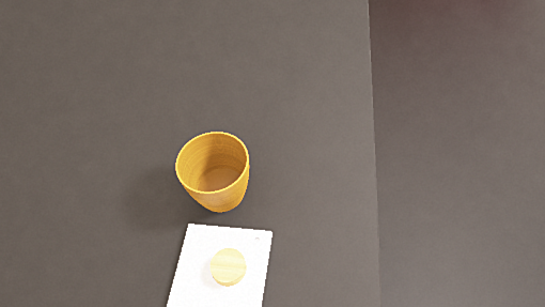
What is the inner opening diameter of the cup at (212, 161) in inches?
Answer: 2.8
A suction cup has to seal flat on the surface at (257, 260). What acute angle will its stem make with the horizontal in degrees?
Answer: 90
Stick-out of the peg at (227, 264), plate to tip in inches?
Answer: 0.5
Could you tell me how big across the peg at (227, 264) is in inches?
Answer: 1.4
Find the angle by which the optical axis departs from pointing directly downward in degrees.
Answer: 34
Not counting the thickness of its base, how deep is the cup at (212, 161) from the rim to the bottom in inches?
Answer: 2.2
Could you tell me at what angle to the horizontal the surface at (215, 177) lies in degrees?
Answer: 1
